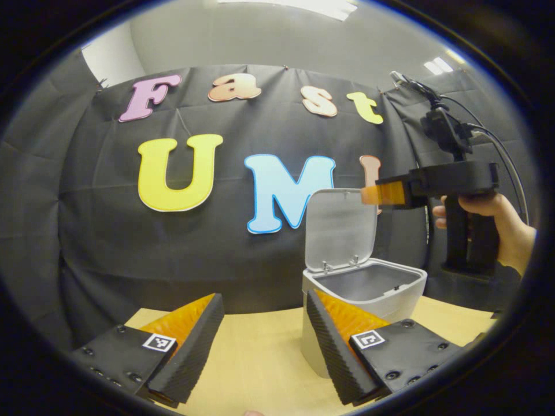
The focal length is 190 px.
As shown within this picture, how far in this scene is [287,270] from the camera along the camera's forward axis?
0.696 meters

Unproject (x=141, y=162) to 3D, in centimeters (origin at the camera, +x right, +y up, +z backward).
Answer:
(-53.0, 21.2, -56.5)

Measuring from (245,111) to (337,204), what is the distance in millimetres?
604

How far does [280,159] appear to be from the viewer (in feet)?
2.354

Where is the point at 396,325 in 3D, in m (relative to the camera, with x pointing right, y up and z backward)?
(0.067, -0.070, -0.064)

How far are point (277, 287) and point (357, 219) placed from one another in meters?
0.452

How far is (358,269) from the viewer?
425 mm

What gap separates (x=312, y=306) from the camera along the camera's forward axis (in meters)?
0.122

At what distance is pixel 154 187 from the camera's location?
579 millimetres

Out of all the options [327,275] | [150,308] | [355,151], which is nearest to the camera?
[327,275]

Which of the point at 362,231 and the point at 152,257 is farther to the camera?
the point at 152,257

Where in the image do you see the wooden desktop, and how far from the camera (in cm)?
[251, 352], 37.5 cm

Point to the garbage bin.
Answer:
(363, 289)

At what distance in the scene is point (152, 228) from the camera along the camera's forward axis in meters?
0.568

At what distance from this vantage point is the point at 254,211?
0.674 m

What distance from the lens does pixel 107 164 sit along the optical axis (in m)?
0.519

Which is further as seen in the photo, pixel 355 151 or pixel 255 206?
pixel 355 151

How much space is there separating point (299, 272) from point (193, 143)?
0.722 metres

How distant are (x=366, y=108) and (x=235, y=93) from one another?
768 mm
